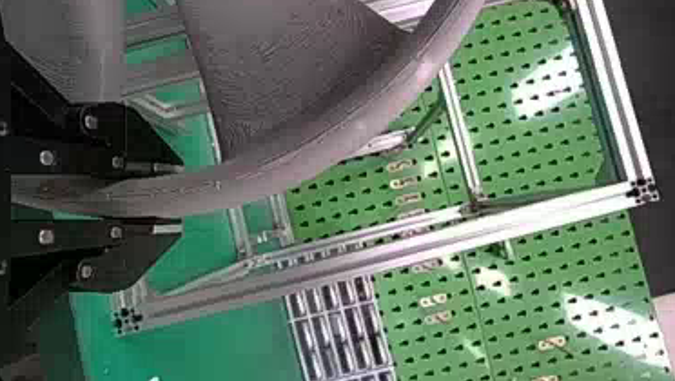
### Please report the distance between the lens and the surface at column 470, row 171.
I'd estimate 69 cm.

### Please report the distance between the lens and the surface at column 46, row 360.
I'd estimate 26 cm.

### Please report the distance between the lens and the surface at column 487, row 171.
I'd estimate 115 cm.

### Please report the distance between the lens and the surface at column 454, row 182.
I'd estimate 114 cm.

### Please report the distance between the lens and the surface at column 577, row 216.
I'd estimate 30 cm.

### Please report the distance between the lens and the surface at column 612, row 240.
I'd estimate 113 cm.

